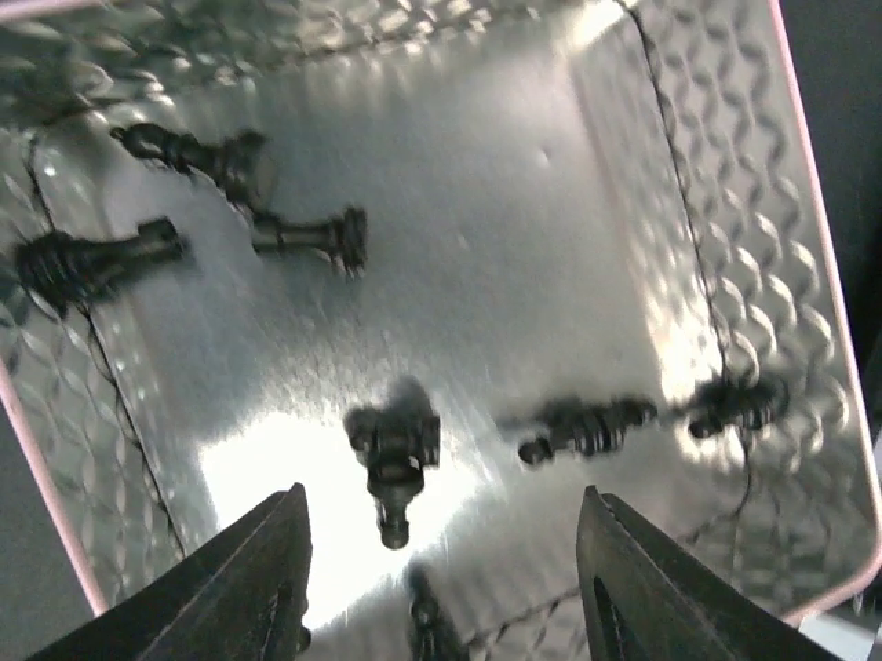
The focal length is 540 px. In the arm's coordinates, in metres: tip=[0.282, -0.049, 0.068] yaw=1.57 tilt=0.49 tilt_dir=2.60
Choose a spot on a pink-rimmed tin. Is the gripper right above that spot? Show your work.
Pink-rimmed tin: at (816, 289)
Where the gripper would land: (400, 455)
Error right in the picture ≈ 0.100 m
Error up in the picture ≈ 0.043 m
Picture right, in the arm's axes = (cos(yaw), sin(yaw)) = (cos(1.57), sin(1.57)) = (0.001, 1.000)
Picture up, in the arm's axes = (-sin(yaw), cos(yaw)) = (-1.000, 0.001)
Move = error right · picture right + error up · picture up = 0.100 · (0.001, 1.000) + 0.043 · (-1.000, 0.001) = (-0.043, 0.100) m
Target = tip + move = (0.282, -0.049) + (-0.043, 0.100) = (0.239, 0.051) m
Distance to move = √((-0.043)² + 0.100²) = 0.109 m
Lined up (within 0.02 m)? 0.109 ≥ 0.02, so no
